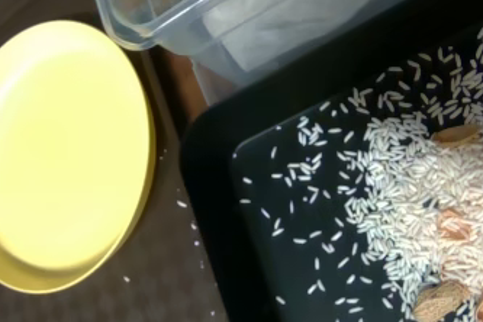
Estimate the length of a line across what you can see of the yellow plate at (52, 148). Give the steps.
Actual span ≈ 18.1 cm
Edge pixels: (52, 22), (52, 290)
Span in the image = 290 - 22 = 268 px
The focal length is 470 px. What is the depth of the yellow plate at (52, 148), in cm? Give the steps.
Distance from the camera = focal length × actual span / span in the image = 470 × 18.1 / 268 = 31.7 cm
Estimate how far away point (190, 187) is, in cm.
24.6
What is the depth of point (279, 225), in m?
0.257
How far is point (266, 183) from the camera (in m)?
0.262
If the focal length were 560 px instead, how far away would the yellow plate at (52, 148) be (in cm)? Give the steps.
Distance from the camera = focal length × actual span / span in the image = 560 × 18.1 / 268 = 37.8 cm
